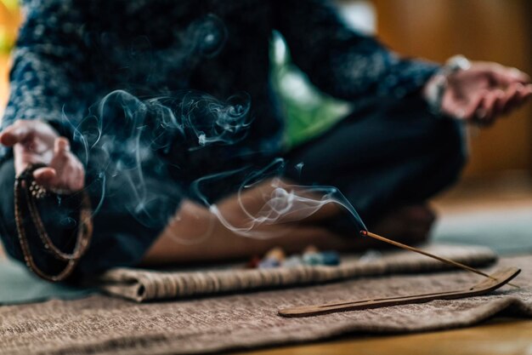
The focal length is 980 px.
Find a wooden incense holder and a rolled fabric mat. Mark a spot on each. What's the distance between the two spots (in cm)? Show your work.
Wooden incense holder: pixel (406, 300), depth ≈ 108.4 cm
Rolled fabric mat: pixel (281, 276), depth ≈ 128.4 cm
Gap across the image ≈ 13.5 cm
Depth gap = 128.4 − 108.4 = 20.0 cm
Total distance = √(gap across the image² + depth gap²) = √(13.5² + 20.0²) = 24.1 cm
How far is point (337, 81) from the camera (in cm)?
172.2
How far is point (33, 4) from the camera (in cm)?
145.6
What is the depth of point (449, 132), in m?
1.677
